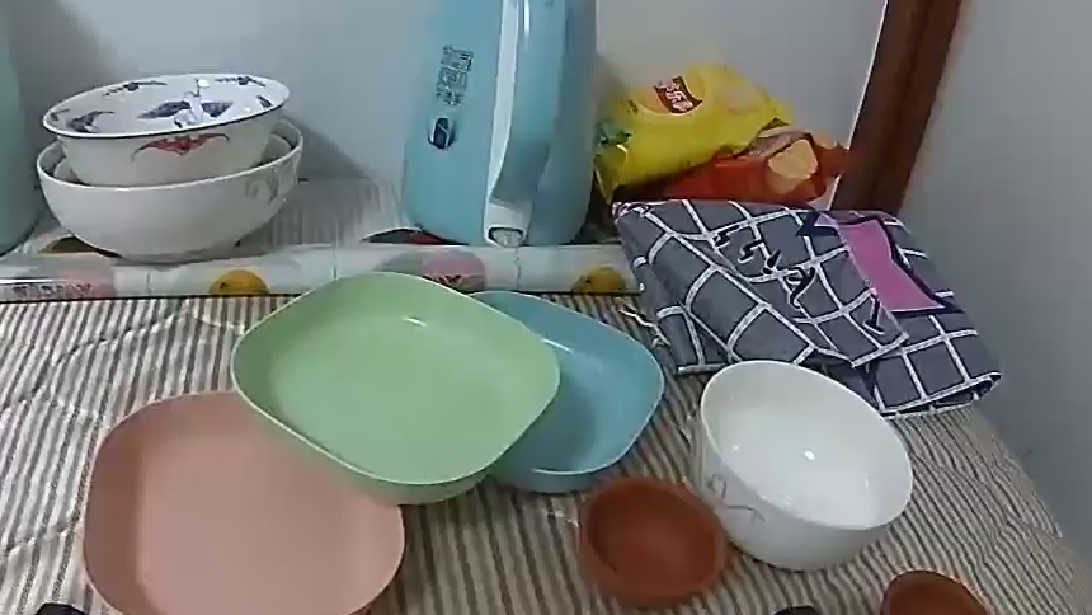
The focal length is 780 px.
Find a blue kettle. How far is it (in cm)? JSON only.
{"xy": [495, 168], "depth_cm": 51.6}
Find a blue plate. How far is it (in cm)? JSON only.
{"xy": [608, 391], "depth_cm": 45.4}
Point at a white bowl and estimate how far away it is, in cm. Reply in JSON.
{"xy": [806, 472], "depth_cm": 39.6}
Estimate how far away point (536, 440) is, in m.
0.42
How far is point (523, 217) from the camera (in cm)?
54.4
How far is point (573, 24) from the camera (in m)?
0.49
